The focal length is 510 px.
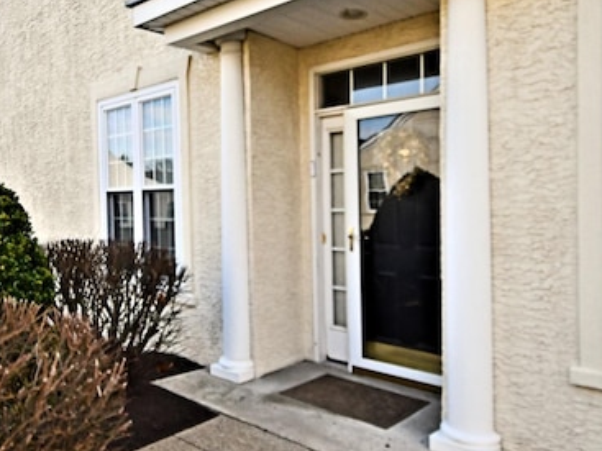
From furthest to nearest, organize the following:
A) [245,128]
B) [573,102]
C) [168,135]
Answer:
[168,135] > [245,128] > [573,102]

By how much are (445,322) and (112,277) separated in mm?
3139

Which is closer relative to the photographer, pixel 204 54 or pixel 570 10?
pixel 570 10

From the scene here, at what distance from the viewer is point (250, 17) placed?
4.46m

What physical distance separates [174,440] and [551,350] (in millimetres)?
2803

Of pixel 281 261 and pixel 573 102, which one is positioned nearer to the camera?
pixel 573 102

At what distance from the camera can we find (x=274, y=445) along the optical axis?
3.87 meters

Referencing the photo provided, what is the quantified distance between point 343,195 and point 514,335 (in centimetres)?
235

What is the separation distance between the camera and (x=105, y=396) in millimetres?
1869

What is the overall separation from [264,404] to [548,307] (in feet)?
8.17

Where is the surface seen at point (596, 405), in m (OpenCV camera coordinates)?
(1.85, 1.13, 3.33)

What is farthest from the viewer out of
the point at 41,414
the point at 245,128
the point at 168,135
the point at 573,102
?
the point at 168,135

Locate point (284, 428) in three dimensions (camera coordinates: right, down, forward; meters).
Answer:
(-0.14, 1.63, 4.12)

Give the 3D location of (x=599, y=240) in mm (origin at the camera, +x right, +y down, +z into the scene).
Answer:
(1838, 92, 3279)

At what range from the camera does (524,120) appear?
11.6 ft

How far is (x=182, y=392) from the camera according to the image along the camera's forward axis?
4.94 meters

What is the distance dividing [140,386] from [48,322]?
9.45 feet

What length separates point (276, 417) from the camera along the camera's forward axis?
4323mm

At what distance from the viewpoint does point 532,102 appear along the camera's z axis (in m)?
3.52

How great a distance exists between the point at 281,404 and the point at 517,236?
2.46 meters

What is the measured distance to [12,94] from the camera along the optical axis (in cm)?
900

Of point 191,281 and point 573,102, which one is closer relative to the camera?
point 573,102

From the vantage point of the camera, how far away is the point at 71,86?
7633 mm
